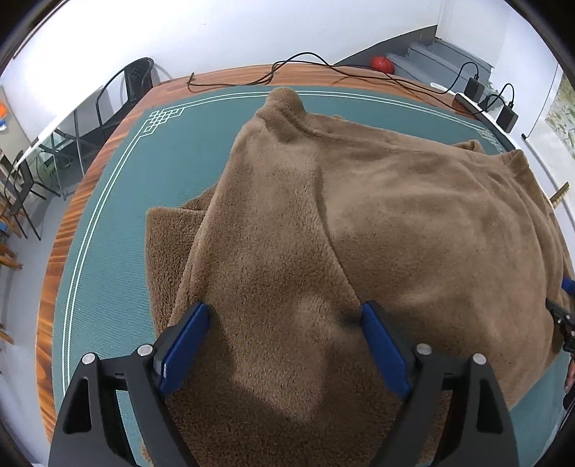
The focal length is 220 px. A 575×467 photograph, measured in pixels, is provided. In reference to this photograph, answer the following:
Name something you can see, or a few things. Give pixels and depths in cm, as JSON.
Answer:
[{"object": "red ball", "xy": [382, 65], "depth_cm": 122.6}, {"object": "green mat", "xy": [144, 180], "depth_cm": 21.6}, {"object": "black chair", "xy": [126, 86], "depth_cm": 103.2}, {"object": "brown fleece garment", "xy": [395, 216], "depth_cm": 13.7}]

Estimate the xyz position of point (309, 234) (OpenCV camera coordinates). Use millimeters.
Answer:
(15, -6, 127)

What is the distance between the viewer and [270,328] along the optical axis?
4.37 inches

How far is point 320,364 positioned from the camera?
10.0cm

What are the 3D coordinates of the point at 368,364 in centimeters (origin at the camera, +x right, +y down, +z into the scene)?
(4.4, 6.2, 9.8)

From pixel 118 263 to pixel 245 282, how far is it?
0.143 metres

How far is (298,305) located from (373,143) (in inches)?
6.41

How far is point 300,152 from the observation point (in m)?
0.167

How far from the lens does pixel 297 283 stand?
119 mm

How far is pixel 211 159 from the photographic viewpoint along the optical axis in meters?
0.224

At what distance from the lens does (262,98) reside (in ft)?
0.955

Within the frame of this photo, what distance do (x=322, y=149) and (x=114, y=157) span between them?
30.6 cm

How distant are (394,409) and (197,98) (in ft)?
1.532

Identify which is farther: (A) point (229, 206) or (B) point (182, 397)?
(A) point (229, 206)

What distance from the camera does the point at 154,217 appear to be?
15.2 cm

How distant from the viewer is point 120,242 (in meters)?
0.179

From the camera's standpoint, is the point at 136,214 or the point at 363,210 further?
the point at 136,214
